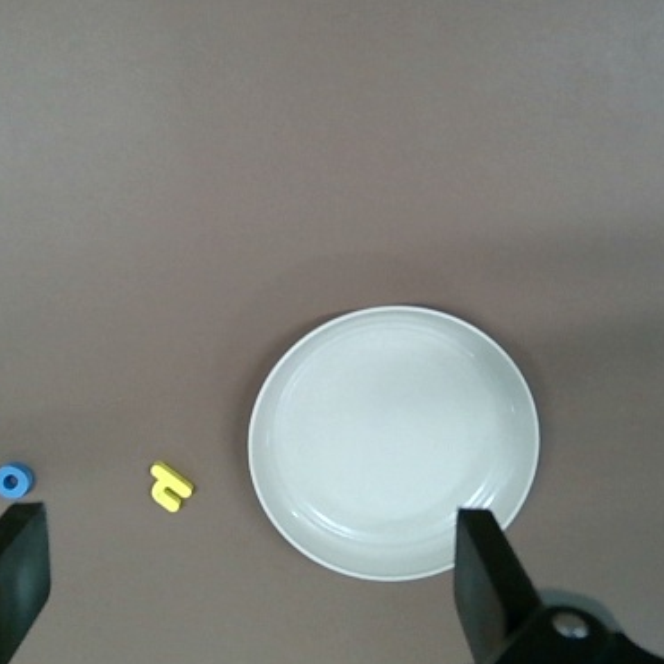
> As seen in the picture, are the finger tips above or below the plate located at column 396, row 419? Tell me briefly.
The finger tips appear below the plate located at column 396, row 419 in the picture.
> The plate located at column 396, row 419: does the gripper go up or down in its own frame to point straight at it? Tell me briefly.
Go down.
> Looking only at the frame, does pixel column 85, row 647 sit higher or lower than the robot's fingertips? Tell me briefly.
Pixel column 85, row 647 is lower in the frame.
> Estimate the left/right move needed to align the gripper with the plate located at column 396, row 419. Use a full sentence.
Compared with the fingertips, the plate sits off to the side by 7.9 centimeters to the right.
